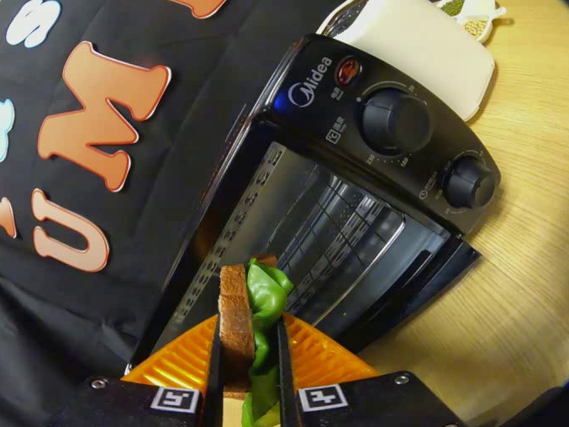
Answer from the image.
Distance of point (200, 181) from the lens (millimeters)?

approx. 612 millimeters

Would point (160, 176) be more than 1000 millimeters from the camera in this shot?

nope

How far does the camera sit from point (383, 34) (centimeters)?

approx. 16.1 centimeters

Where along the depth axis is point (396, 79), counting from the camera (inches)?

approx. 4.6 inches

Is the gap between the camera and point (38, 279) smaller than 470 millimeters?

nope

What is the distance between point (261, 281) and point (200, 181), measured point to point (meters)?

approx. 0.524 meters

